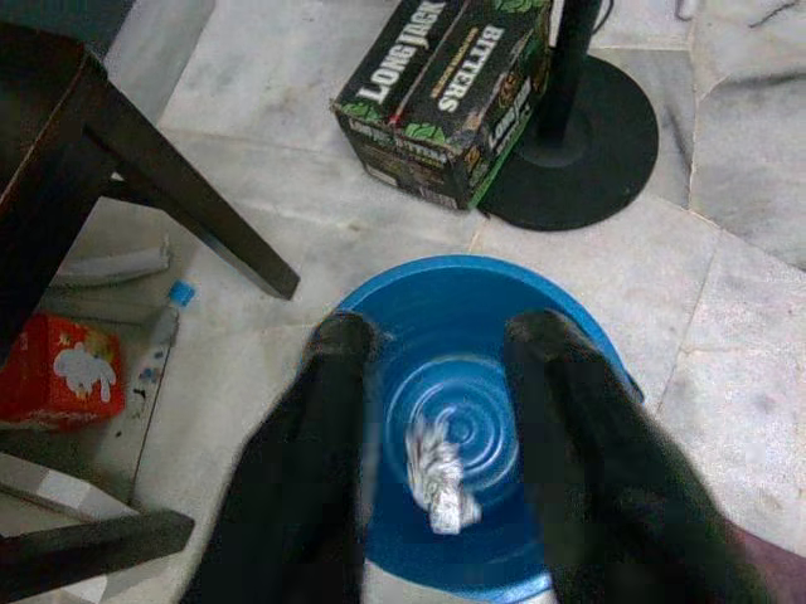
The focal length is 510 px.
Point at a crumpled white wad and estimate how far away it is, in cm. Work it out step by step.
Pixel: (438, 485)
Edge pixels: (409, 484), (462, 463)
Apparent span = sqrt((462 - 409)^2 + (484 - 463)^2) = 57 px
Real span ≈ 6.7 cm
Depth = focal length * real span / apparent span = 510 * 6.7 / 57 = 59.9 cm
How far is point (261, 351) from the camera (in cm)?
70.3
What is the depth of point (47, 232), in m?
0.331
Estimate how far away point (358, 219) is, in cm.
73.4
